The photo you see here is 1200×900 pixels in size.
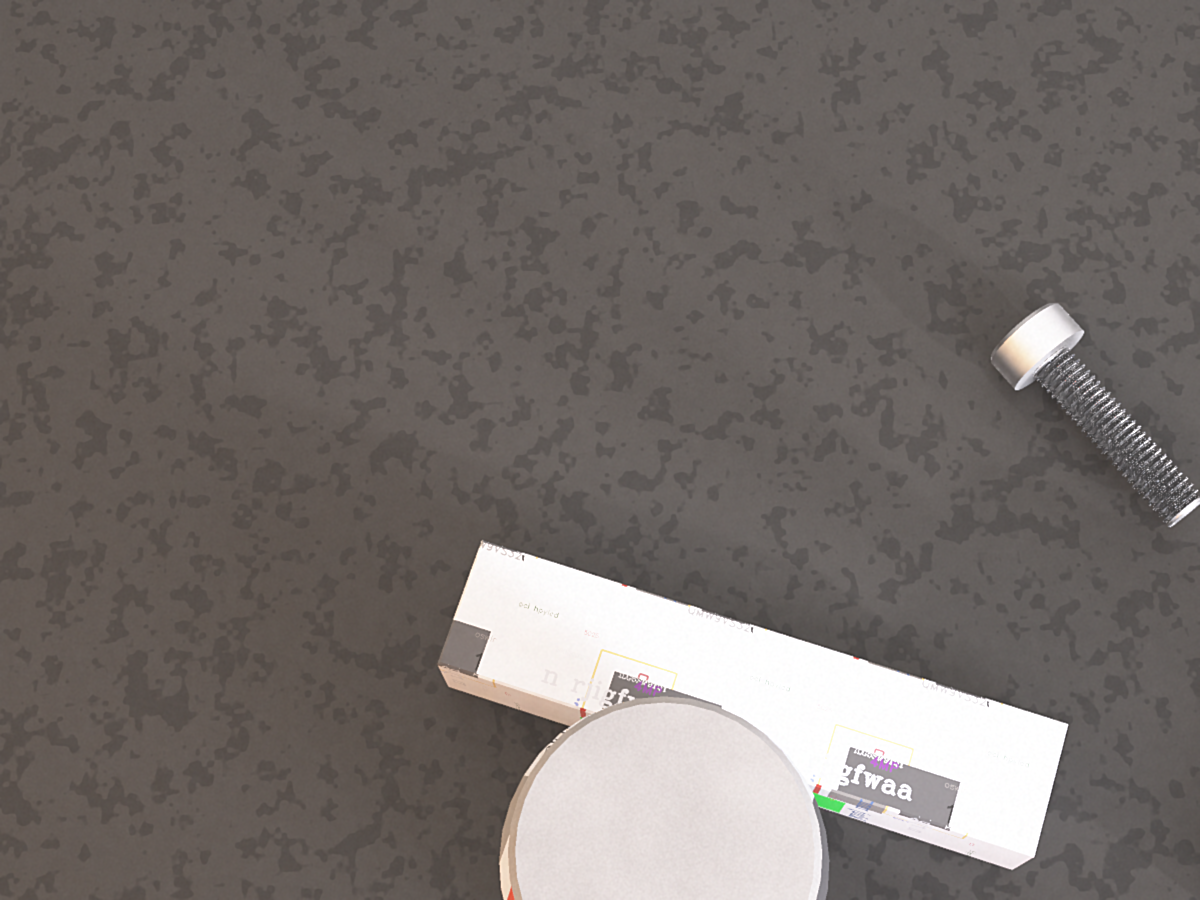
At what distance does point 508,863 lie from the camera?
495 mm

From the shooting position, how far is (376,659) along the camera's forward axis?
64.5 cm

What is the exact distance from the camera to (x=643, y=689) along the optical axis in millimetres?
602

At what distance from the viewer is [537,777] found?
48.4 cm

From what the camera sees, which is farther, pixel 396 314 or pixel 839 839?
pixel 396 314

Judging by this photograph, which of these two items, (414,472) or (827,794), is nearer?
(827,794)

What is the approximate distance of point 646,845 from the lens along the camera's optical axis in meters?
0.478

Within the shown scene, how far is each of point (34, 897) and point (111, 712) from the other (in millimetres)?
64

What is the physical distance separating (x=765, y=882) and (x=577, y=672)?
0.470 ft

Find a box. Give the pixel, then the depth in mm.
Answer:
(776,682), 602 mm

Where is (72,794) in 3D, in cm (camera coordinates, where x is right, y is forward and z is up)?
(-17.5, 63.3, -11.4)

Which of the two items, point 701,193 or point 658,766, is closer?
point 658,766

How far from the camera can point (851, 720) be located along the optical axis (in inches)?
23.51

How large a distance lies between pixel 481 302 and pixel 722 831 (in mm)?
265

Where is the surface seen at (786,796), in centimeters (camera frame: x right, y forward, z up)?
(4.7, 48.1, -8.7)

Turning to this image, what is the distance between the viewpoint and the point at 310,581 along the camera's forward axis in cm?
65.5

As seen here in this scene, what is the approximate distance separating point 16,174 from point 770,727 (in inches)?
13.63

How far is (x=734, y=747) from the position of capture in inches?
19.10
